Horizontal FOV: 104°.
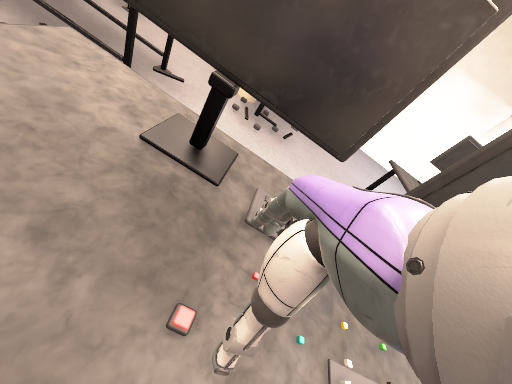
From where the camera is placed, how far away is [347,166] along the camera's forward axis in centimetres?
365.5

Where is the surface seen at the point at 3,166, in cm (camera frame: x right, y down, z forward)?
(-38.2, -3.9, 30.4)

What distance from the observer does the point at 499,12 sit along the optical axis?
29.0 cm

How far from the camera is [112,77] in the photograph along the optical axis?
0.56 metres

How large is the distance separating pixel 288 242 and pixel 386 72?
1.364 feet

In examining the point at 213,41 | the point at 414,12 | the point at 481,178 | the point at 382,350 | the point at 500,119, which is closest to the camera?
the point at 414,12

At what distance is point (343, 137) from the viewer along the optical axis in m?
0.44

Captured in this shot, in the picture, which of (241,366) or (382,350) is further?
(382,350)

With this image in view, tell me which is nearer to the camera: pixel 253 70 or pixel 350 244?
pixel 350 244

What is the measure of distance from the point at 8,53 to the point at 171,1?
0.39 m

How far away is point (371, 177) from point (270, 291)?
459.1cm

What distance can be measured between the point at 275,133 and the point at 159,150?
2.52 meters

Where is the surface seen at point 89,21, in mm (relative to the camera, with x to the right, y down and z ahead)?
(-1719, -1761, 2073)

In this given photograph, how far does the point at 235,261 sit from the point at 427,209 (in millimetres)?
387

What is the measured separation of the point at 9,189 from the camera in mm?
290

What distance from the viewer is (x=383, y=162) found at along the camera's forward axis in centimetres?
516.6

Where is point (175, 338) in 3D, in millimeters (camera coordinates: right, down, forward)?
(-115, 209, 286)

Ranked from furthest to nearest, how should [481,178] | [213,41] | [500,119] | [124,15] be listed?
1. [500,119]
2. [124,15]
3. [481,178]
4. [213,41]

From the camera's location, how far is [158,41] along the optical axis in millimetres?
2663

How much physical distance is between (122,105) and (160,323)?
0.51m

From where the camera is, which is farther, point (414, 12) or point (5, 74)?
point (5, 74)

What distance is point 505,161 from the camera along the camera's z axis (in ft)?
1.30

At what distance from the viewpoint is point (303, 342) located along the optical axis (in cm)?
37.0
